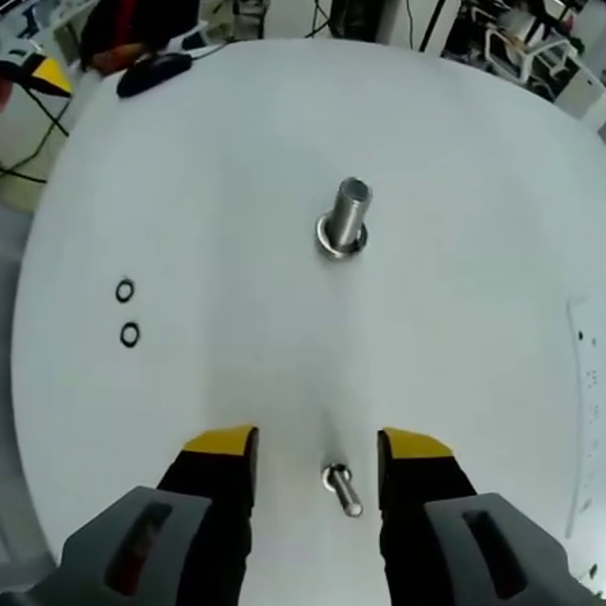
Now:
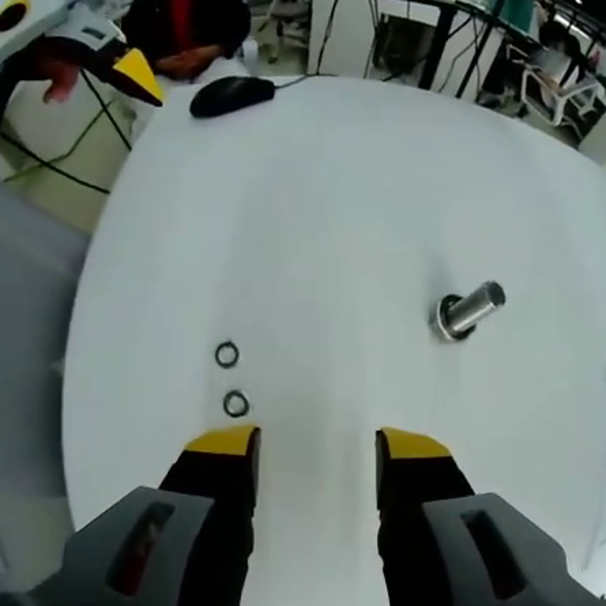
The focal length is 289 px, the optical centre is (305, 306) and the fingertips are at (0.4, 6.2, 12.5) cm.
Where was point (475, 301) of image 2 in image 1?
[341, 202]
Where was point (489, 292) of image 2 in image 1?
[347, 187]
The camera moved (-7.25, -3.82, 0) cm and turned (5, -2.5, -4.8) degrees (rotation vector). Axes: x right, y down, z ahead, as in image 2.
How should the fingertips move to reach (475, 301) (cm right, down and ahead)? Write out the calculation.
In image 1: (341, 202)
Lens distortion: too large to triangulate
Estimated depth ~ 15.6 cm
Right of the camera ~ 10.4 cm
Down from the camera ~ -0.3 cm
From the fingertips = (right, down, depth) - fingertips = (10.4, -0.3, 15.6) - (0.4, 6.2, 12.5) = (10.0, -6.5, 3.1) cm
Between the fingers? no
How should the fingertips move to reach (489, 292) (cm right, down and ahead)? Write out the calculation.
In image 1: (347, 187)
Lens distortion: too large to triangulate
Estimated depth ~ 14.6 cm
Right of the camera ~ 10.8 cm
Down from the camera ~ -0.8 cm
From the fingertips = (right, down, depth) - fingertips = (10.8, -0.8, 14.6) - (0.4, 6.2, 12.5) = (10.4, -7.0, 2.1) cm
Between the fingers? no
